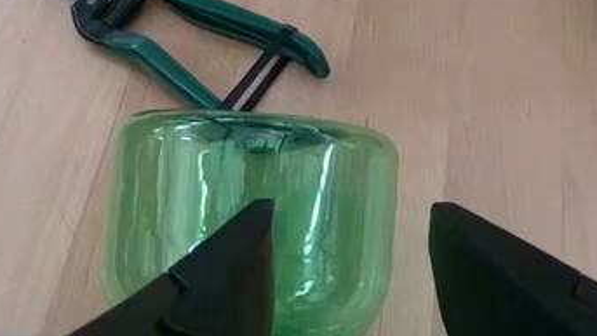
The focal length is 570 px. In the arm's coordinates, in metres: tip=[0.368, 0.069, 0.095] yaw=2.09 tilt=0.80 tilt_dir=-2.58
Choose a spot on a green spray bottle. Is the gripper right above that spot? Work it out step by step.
Green spray bottle: pixel (333, 234)
Where the gripper would land: (358, 261)
Offset right in the picture: about -0.006 m
Offset up in the picture: about 0.006 m
Picture right, in the arm's axes = (cos(yaw), sin(yaw)) = (cos(2.09), sin(2.09)) = (-0.496, 0.868)
Picture up, in the arm's axes = (-sin(yaw), cos(yaw)) = (-0.868, -0.496)
Move = offset right * picture right + offset up * picture up = -0.006 * (-0.496, 0.868) + 0.006 * (-0.868, -0.496) = (-0.002, -0.008) m
New position = tip + move = (0.368, 0.069) + (-0.002, -0.008) = (0.366, 0.061) m
Length of the move = sqrt((-0.002)^2 + (-0.008)^2) = 0.008 m
Lined up (within 0.02 m)? 0.008 < 0.02, so yes
